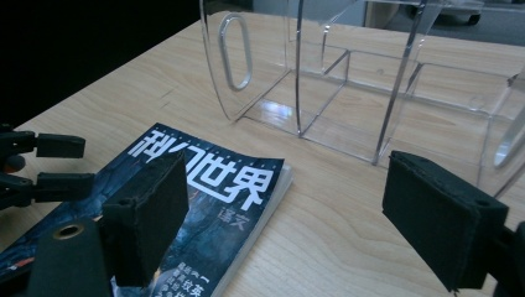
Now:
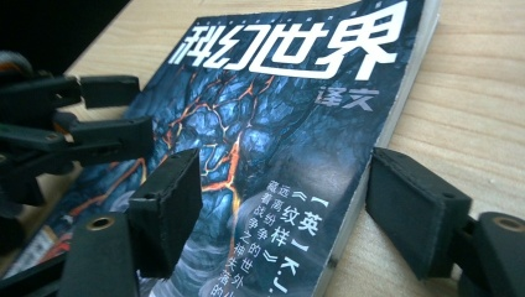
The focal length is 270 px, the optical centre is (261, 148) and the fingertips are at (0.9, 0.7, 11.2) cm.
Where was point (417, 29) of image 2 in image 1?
[273, 190]
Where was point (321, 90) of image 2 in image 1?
[222, 209]
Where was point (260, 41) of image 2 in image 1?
[196, 161]
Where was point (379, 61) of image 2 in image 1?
[254, 201]
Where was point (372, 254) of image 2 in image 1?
out of view
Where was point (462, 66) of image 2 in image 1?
[294, 212]
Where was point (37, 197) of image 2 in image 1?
out of view
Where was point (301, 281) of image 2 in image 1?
out of view
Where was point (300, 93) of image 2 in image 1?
[211, 207]
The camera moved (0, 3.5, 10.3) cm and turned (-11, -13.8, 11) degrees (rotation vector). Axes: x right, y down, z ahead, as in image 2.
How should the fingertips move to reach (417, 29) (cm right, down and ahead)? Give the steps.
Same point in image 1: (273, 190)
Lens distortion: small
Without the rotation = (273, 190) rotated by (11, 13.8, -11) degrees = (343, 129)
Disparity in y = 129 - 29 = 100 px
Pixels from centre = 129 - 148 = -19 px
Depth = (focal length · move down - pixels from centre · move ahead) / disparity = (270 · 3.5 - (-19) · 10.3) / 100 = (945 - (-195.7)) / 100 = 1140.7 / 100 = 11.4 cm
Right of the camera = (x - centre x) · depth / focal length = (417 - 261) · 11.4 / 270 = 6.6 cm
Down from the camera = (y - centre y) · depth / focal length = (29 - 148) · 11.4 / 270 = -5.0 cm
From the fingertips = (right, down, depth) - fingertips = (6.6, -5.0, 11.4) - (0.9, 0.7, 11.2) = (5.7, -5.7, 0.2) cm
Would the fingertips close on that exact spot? no
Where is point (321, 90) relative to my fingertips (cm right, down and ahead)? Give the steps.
Same point in image 1: (222, 209)
Lens distortion: small
Without the rotation = (222, 209) rotated by (11, 13.8, -11) degrees = (294, 156)
Disparity in y = 156 - 90 = 66 px
Pixels from centre = 156 - 148 = 8 px
Depth = (focal length · move down - pixels from centre · move ahead) / disparity = (270 · 3.5 - 8 · 10.3) / 66 = (945 - 82.4) / 66 = 862.6 / 66 = 13.1 cm
Right of the camera = (x - centre x) · depth / focal length = (321 - 261) · 13.1 / 270 = 2.9 cm
Down from the camera = (y - centre y) · depth / focal length = (90 - 148) · 13.1 / 270 = -2.8 cm
From the fingertips = (right, down, depth) - fingertips = (2.9, -2.8, 13.1) - (0.9, 0.7, 11.2) = (2.0, -3.5, 1.9) cm
Would the fingertips close on that exact spot? no
